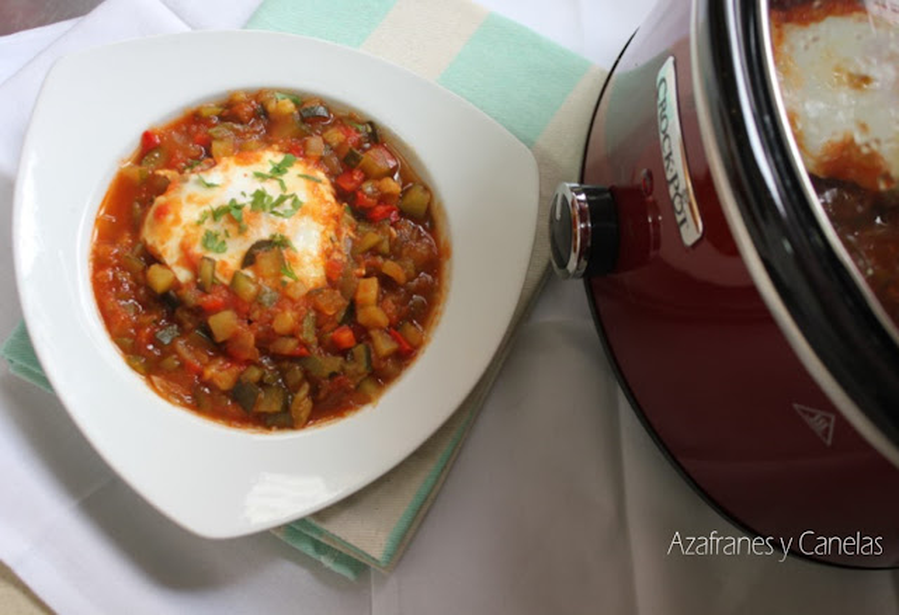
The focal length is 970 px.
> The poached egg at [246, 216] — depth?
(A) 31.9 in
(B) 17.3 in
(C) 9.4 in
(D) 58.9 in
B
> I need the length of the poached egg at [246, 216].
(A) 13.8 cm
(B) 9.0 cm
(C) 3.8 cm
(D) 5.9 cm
B
